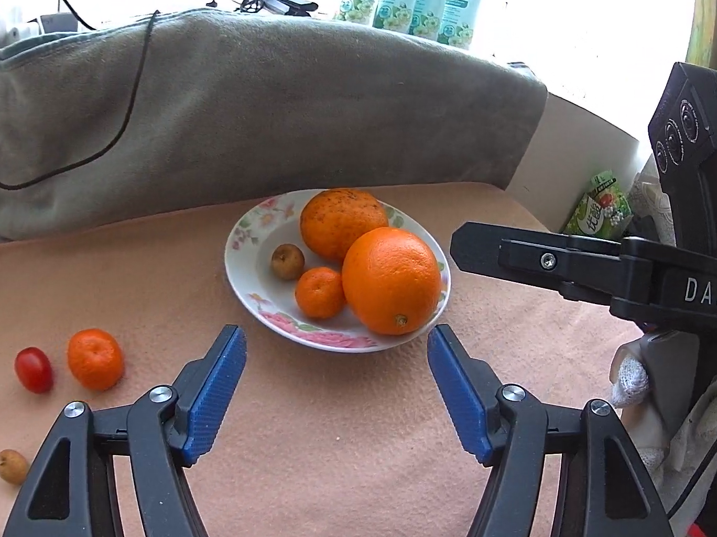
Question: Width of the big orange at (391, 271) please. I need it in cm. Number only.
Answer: 6.0

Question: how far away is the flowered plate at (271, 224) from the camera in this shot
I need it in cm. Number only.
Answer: 28.1

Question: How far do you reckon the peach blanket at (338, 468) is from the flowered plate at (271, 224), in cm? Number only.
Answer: 20.3

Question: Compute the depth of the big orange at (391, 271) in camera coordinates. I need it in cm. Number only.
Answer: 18.1

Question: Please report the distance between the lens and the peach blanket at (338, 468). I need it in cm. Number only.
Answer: 15.3

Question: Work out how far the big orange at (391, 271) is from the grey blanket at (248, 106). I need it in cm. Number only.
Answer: 17.2

